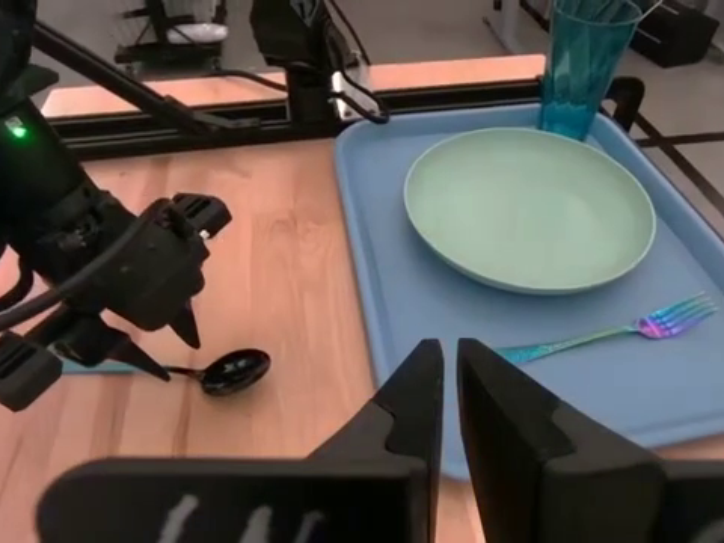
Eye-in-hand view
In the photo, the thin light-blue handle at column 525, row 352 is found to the right of the gripper.
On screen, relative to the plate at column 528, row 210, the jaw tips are lower.
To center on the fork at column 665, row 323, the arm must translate right.
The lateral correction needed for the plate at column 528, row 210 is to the right.
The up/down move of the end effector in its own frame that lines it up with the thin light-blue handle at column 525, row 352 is 0.146 m down.
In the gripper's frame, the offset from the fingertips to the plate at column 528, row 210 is 0.126 m right, 0.063 m down and 0.409 m forward.
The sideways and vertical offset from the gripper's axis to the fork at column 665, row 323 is 0.221 m right and 0.133 m down.
